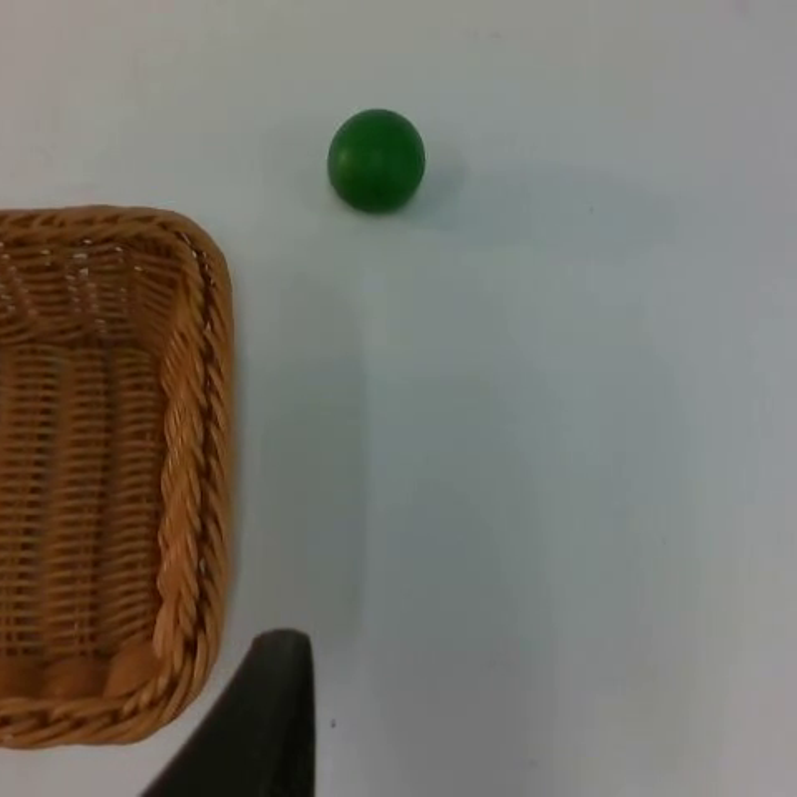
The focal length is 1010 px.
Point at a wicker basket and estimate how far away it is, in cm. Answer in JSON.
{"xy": [30, 364], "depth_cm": 41.6}
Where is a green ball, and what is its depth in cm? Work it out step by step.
Position in the image: (377, 158)
Edge pixels: (376, 110), (376, 211)
Apparent size = 211 - 110 = 101 px
Actual size ~ 4.2 cm
Distance from the camera = focal length * actual size / apparent size = 1010 * 4.2 / 101 = 42.0 cm
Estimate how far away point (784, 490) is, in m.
0.41
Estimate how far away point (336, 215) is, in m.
0.46
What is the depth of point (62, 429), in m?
0.40
